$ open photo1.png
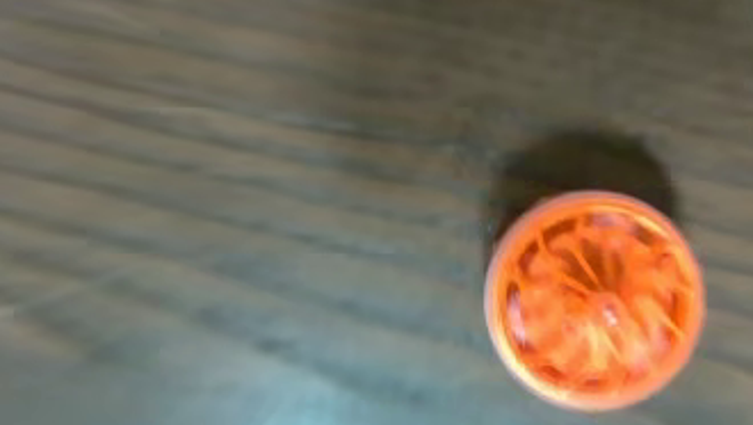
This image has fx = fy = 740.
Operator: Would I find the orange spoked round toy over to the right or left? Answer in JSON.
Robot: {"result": "right"}
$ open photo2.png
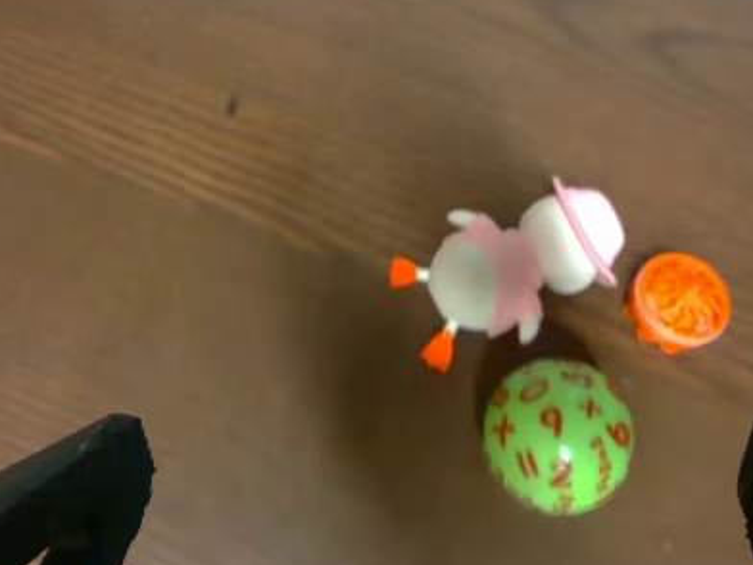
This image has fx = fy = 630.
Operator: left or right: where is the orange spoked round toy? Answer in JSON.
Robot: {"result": "right"}
